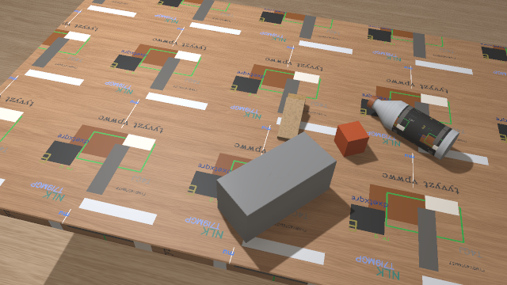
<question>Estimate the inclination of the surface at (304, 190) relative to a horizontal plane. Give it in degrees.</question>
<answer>90</answer>
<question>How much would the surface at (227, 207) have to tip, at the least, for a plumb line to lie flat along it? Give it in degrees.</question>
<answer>0</answer>
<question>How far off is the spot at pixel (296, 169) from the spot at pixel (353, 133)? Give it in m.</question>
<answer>0.20</answer>
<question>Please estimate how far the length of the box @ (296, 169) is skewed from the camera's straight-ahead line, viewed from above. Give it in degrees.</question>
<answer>51</answer>
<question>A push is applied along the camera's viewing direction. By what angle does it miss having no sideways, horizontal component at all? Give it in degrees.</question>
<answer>42</answer>
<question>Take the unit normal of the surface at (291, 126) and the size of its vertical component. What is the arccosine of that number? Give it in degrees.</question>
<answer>15</answer>
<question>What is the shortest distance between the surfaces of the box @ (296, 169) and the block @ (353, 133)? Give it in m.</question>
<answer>0.09</answer>
